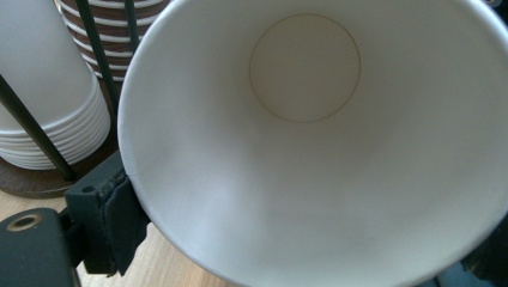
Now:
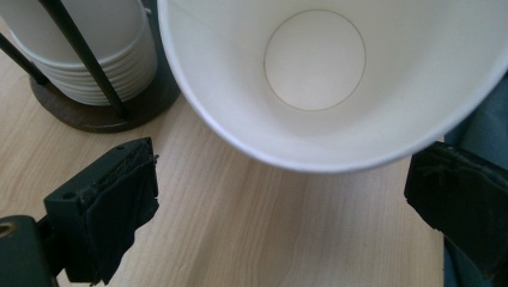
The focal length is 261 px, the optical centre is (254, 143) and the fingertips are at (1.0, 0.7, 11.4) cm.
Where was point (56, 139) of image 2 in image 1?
out of view
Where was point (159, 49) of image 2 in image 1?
[112, 110]
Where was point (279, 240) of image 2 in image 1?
out of view
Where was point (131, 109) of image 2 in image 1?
[79, 171]
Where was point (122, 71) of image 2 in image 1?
[70, 134]
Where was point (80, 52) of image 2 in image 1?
[21, 118]
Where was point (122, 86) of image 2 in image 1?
[69, 149]
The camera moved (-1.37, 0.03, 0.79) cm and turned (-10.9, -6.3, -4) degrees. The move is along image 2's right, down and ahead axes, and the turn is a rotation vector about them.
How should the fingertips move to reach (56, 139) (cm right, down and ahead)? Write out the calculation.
In image 1: out of view, so can't triangulate
Depth by eye ~ 18.6 cm
Right of the camera = (x - centre x) * depth / focal length = (56 - 254) * 18.6 / 261 = -14.1 cm
Down from the camera = (y - centre y) * depth / focal length = (139 - 143) * 18.6 / 261 = -0.3 cm
Offset = (right, down, depth) - fingertips = (-14.1, -0.3, 18.6) - (1.0, 0.7, 11.4) = (-15.1, -1.0, 7.2) cm
Is that point where the fingertips would close? no
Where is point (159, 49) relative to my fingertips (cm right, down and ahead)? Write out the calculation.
In image 1: (112, 110)
Lens distortion: small
With the camera's turn undone = (112, 110) rotated by (10.9, 6.3, 4) degrees = (146, 52)
Disparity in x = 146 - 159 = -13 px
Pixels from centre = 146 - 254 = -108 px
Depth = (focal length * move right - pixels from centre * move ahead) / disparity = (261 * (-1.37) - (-108) * 0.79) / (-13) = (-357.57 - (-85.32)) / (-13) = -272.25 / (-13) = 20.9 cm
Right of the camera = (x - centre x) * depth / focal length = (159 - 254) * 20.9 / 261 = -7.6 cm
Down from the camera = (y - centre y) * depth / focal length = (49 - 143) * 20.9 / 261 = -7.5 cm
Offset = (right, down, depth) - fingertips = (-7.6, -7.5, 20.9) - (1.0, 0.7, 11.4) = (-8.6, -8.2, 9.5) cm
Is that point where the fingertips would close? no
